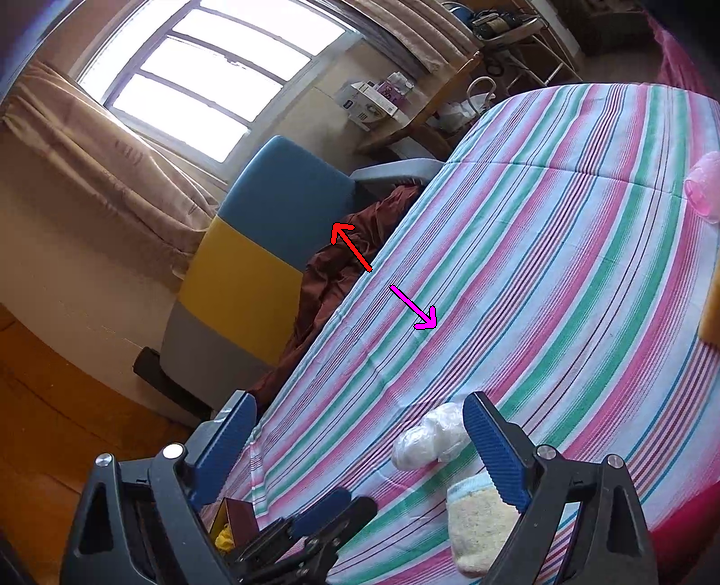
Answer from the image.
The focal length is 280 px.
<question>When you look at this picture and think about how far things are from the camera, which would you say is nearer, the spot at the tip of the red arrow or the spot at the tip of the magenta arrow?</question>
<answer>The spot at the tip of the magenta arrow is closest.</answer>
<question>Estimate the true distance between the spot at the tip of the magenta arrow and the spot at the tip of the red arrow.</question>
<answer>It's about 72 cm.</answer>
